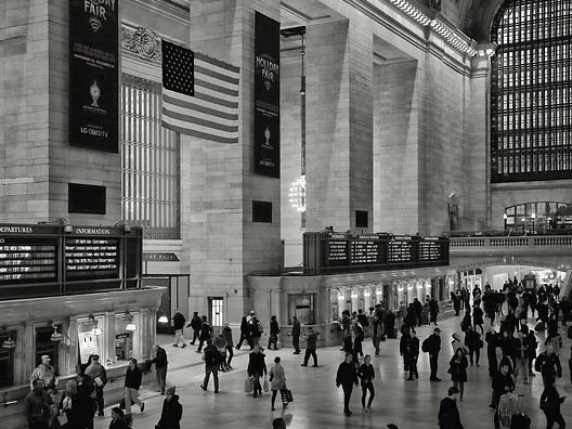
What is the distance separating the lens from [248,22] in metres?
24.4

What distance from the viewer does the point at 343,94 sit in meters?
31.8

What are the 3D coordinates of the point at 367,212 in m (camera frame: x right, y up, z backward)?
(3.59, 0.07, -33.24)

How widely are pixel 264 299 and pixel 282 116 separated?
18.9 meters

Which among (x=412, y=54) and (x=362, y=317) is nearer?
(x=362, y=317)

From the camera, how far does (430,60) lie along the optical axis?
42.2 metres

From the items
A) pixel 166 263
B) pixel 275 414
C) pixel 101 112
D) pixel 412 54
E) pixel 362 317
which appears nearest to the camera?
pixel 275 414

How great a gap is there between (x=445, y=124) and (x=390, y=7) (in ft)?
36.2

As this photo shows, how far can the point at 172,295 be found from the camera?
2675 centimetres

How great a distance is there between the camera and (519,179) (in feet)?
173

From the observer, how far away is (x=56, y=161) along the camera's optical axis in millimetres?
17296

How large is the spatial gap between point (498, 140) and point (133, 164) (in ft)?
98.9

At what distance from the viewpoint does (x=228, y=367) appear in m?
19.4

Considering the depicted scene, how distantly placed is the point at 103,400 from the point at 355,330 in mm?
7650

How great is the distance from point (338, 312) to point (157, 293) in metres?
9.97

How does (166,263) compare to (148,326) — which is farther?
(166,263)

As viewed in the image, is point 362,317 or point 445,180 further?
point 445,180

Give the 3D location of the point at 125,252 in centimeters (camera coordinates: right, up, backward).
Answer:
(-361, -86, -1690)

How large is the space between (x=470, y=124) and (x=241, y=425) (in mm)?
41542

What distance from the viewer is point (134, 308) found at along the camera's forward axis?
16.4m

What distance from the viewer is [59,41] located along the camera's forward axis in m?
17.3

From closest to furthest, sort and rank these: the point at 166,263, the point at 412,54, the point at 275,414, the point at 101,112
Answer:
the point at 275,414
the point at 101,112
the point at 166,263
the point at 412,54

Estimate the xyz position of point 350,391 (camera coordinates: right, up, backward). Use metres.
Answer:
(1.23, -3.38, -14.45)
